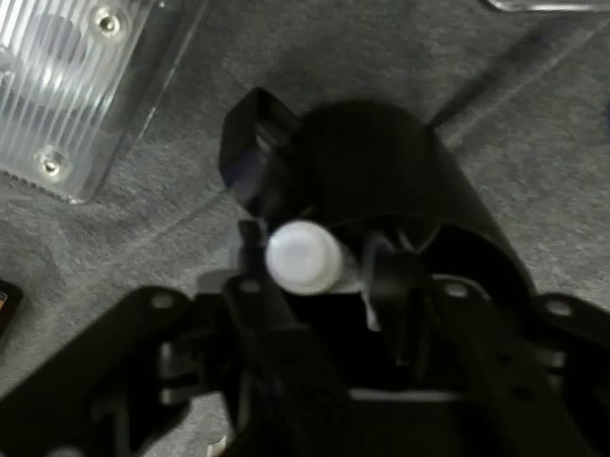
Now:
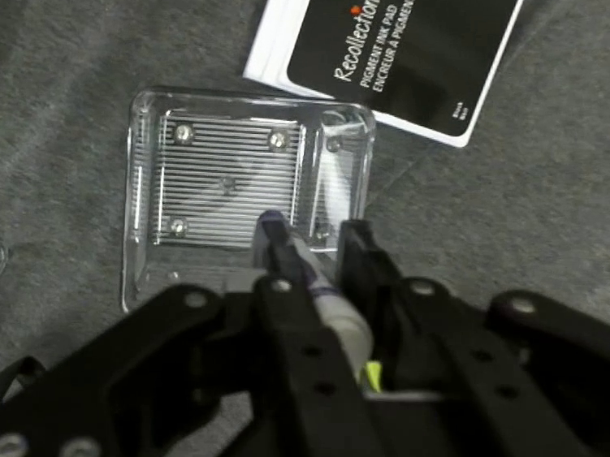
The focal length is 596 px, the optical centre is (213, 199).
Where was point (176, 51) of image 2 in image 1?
out of view
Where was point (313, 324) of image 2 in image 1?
on the gripper
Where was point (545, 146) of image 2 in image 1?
out of view
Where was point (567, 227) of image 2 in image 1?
out of view
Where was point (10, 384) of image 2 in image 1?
[259, 131]
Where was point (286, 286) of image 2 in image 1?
on the gripper
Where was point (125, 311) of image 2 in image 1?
[401, 32]
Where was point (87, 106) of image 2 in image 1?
out of view
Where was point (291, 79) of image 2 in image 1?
out of view
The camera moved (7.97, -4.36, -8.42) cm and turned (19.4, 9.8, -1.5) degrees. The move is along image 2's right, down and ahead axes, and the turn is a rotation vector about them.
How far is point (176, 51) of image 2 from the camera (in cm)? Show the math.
Same point in image 1: out of view, so can't triangulate
Depth by eye ≈ 30.9 cm
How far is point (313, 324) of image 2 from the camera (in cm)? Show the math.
Same point in image 1: it moves with the camera, so can't triangulate
Depth by eye ≈ 10.7 cm
